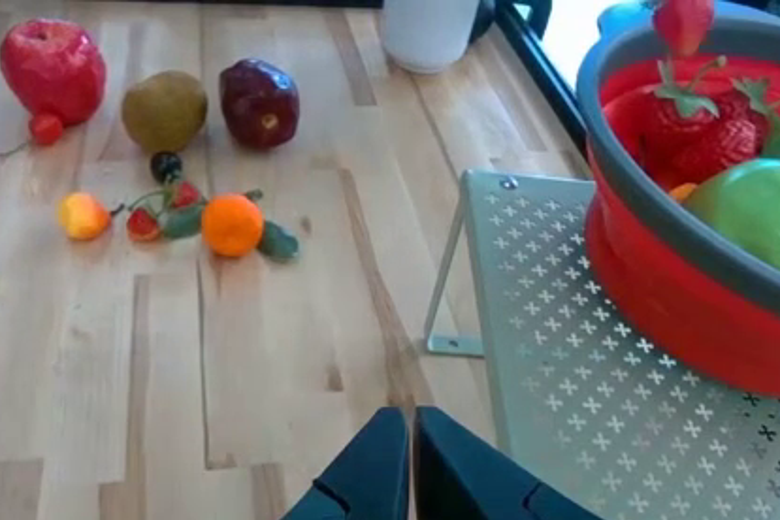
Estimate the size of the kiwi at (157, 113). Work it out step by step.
True size ≈ 6.5 cm
Edge pixels: (121, 113), (206, 113)
Size in pixels = 206 - 121 = 85 px
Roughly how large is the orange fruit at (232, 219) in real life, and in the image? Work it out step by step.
True size ≈ 4.3 cm
Edge pixels: (232, 195), (232, 257)
Size in pixels = 257 - 195 = 62 px
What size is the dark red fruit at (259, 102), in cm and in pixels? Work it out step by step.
True size ≈ 6.8 cm
Edge pixels: (259, 61), (259, 147)
Size in pixels = 147 - 61 = 86 px
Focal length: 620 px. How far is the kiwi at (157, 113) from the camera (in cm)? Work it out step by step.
Distance from the camera = focal length · true size / size in pixels = 620 · 6.5 / 85 = 47.4 cm
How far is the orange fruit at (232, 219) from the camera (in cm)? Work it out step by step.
Distance from the camera = focal length · true size / size in pixels = 620 · 4.3 / 62 = 43.0 cm
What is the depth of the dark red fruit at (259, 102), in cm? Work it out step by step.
Distance from the camera = focal length · true size / size in pixels = 620 · 6.8 / 86 = 49.0 cm
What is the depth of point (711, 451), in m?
0.23
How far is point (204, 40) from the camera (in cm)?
63.0
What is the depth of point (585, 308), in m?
0.27
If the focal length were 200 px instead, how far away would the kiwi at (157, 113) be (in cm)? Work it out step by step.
Distance from the camera = focal length · true size / size in pixels = 200 · 6.5 / 85 = 15.3 cm
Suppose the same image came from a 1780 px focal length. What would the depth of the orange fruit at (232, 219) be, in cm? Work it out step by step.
Distance from the camera = focal length · true size / size in pixels = 1780 · 4.3 / 62 = 123.5 cm
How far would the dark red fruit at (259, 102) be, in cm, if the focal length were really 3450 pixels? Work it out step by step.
Distance from the camera = focal length · true size / size in pixels = 3450 · 6.8 / 86 = 272.8 cm
